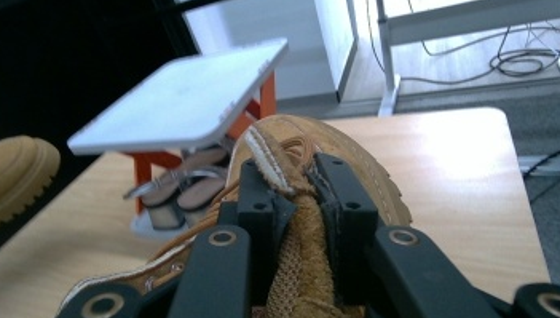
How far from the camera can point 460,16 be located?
1.576 m

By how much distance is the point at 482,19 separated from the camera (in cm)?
156.1

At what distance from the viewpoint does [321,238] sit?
0.084 metres

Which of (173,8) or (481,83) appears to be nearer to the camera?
(173,8)

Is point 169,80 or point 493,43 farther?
point 493,43

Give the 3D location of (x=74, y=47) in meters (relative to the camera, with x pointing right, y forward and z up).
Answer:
(-0.860, 1.398, 0.466)

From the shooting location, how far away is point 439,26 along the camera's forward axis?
5.333ft

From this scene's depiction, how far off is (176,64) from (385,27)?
137.1 centimetres

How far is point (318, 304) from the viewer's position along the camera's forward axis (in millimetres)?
73

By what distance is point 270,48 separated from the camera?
503 millimetres

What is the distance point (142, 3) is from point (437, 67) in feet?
5.071

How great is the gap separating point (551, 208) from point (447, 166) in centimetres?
89.2

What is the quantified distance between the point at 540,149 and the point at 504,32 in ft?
3.550

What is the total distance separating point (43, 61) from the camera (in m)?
1.288

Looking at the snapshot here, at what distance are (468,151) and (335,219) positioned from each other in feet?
1.479

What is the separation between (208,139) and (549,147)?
4.574 ft

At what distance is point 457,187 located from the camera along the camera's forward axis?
1.384ft

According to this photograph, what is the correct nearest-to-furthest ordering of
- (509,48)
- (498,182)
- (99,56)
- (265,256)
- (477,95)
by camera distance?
(265,256), (498,182), (99,56), (477,95), (509,48)

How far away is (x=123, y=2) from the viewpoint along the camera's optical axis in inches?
57.00

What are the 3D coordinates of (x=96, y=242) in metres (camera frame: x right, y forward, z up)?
(-0.294, 0.538, -0.133)

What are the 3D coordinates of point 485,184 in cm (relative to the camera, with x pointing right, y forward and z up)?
(23.9, 41.4, -3.0)

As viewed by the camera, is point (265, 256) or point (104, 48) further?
point (104, 48)

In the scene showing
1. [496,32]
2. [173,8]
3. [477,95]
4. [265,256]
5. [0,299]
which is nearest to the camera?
[265,256]
